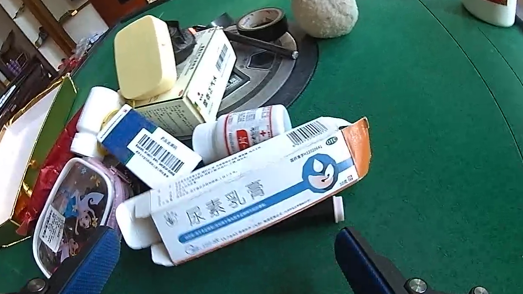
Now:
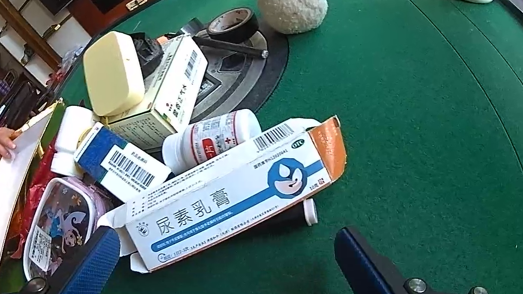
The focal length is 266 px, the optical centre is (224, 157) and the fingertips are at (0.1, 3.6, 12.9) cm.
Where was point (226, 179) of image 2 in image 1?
[262, 171]
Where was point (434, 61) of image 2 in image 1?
[455, 75]
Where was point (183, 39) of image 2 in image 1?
[216, 32]
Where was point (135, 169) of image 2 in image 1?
[164, 155]
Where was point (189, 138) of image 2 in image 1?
[223, 128]
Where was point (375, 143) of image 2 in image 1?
[397, 147]
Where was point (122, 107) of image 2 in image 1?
[152, 92]
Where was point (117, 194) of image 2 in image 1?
[143, 178]
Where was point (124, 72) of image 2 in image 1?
[159, 57]
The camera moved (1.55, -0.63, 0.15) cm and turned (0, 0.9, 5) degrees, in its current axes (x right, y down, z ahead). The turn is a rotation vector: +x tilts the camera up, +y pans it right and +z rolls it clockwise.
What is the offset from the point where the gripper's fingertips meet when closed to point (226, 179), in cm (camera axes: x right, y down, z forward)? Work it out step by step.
In image 1: (262, 171)
Lens distortion: small
With the camera's turn undone = (262, 171) rotated by (0, -0.9, -5) degrees = (259, 168)
Disparity in x = 259 - 226 = 33 px
Pixels from centre = 259 - 224 = 35 px
Depth = (focal length * move right - pixels from centre * move ahead) / disparity = (266 * 1.55 - 35 * 0.15) / 33 = (412.3 - 5.25) / 33 = 407.05 / 33 = 12.3 cm
Right of the camera = (x - centre x) * depth / focal length = (226 - 224) * 12.3 / 266 = 0.1 cm
Down from the camera = (y - centre y) * depth / focal length = (179 - 157) * 12.3 / 266 = 1.0 cm
From the fingertips = (right, down, depth) - fingertips = (0.1, 1.0, 12.3) - (0.1, 3.6, 12.9) = (0.0, -2.6, -0.6) cm
Between the fingers? no
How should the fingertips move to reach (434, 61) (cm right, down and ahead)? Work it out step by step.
In image 1: (455, 75)
Lens distortion: too large to triangulate
Depth by eye ≈ 14.3 cm
Right of the camera ≈ 15.8 cm
Down from the camera ≈ -7.2 cm
From the fingertips = (right, down, depth) - fingertips = (15.8, -7.2, 14.3) - (0.1, 3.6, 12.9) = (15.7, -10.8, 1.4) cm
Between the fingers? no
